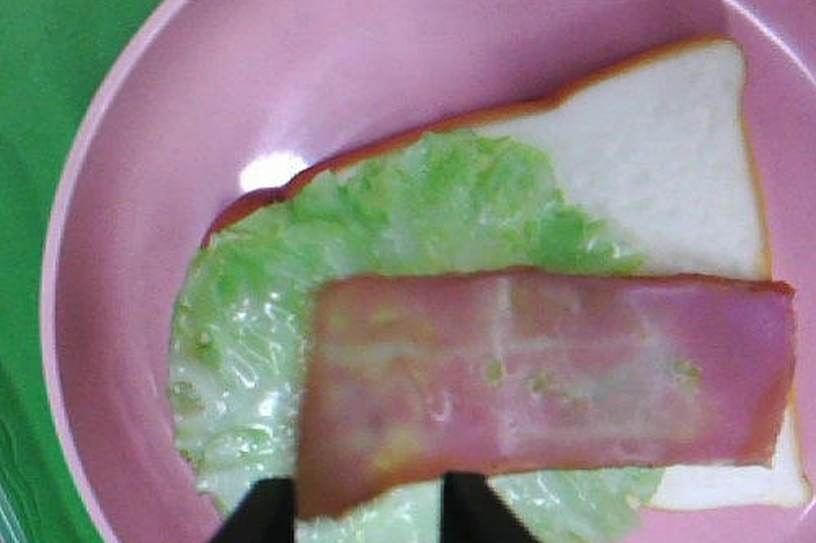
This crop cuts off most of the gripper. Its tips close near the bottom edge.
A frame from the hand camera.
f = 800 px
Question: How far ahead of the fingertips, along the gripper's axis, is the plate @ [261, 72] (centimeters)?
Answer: 8.6

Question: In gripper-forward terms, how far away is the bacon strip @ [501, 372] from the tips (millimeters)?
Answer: 51

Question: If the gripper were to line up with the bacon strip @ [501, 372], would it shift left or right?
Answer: right

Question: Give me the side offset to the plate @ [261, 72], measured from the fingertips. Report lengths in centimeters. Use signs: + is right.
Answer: -2.1

